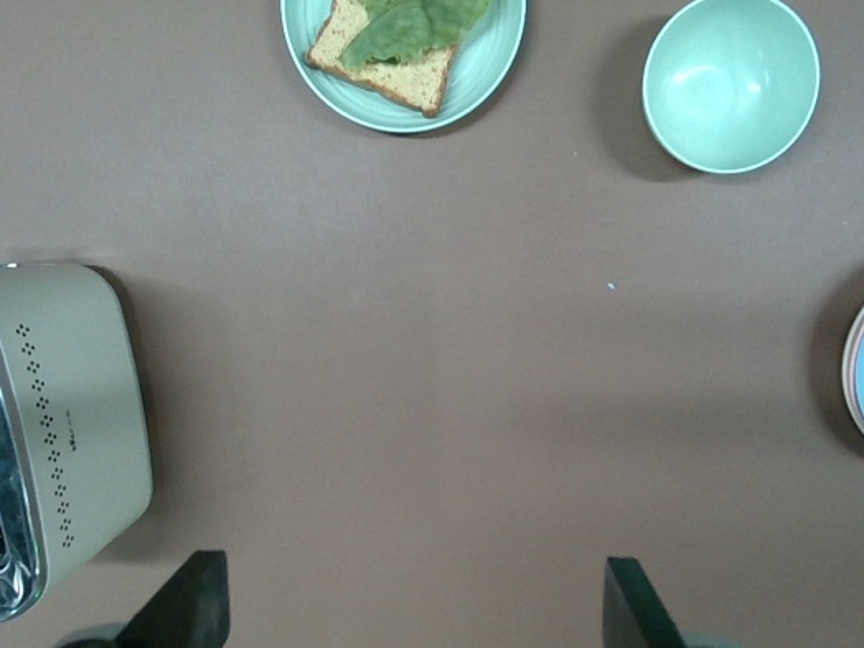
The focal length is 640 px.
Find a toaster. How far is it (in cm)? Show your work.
Position in the image: (35, 434)
Opposite edges: (37, 264), (37, 601)
Apparent size = 601 - 264 = 337 px
Actual size ≈ 25.5 cm
Depth = focal length * actual size / apparent size = 640 * 25.5 / 337 = 48.4 cm
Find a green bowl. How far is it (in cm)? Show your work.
Position in the image: (732, 63)
Opposite edges: (643, 81), (818, 81)
Apparent size = 818 - 643 = 175 px
Actual size ≈ 13.4 cm
Depth = focal length * actual size / apparent size = 640 * 13.4 / 175 = 49.0 cm
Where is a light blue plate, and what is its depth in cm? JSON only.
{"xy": [482, 63], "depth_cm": 53.0}
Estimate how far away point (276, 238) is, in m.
0.57
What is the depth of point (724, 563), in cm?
60.3
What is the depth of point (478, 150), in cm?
55.0
